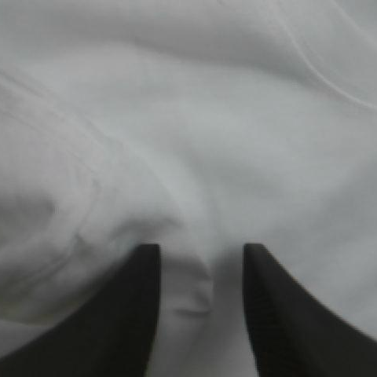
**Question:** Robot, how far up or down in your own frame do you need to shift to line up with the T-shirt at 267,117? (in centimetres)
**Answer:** Nudge it 4.0 cm up.

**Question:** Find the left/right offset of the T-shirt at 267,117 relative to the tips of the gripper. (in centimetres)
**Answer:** My estimate is 2.3 cm right.

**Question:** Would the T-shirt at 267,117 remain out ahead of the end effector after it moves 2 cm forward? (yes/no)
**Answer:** Yes

